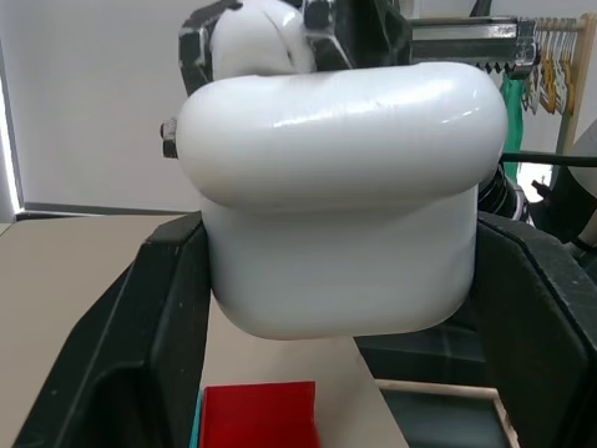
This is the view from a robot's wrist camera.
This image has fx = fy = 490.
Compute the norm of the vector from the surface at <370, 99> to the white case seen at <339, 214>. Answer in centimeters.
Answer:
2 cm.
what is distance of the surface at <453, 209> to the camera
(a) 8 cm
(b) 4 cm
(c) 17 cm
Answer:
a
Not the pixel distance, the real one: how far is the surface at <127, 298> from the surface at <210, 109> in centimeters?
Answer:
3 cm.
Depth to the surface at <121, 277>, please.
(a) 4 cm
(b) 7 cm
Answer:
b
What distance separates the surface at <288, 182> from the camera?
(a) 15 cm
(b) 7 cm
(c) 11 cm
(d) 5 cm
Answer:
b
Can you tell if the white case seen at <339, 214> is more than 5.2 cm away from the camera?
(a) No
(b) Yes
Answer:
b
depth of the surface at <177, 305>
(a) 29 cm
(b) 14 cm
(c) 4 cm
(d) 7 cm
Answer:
d
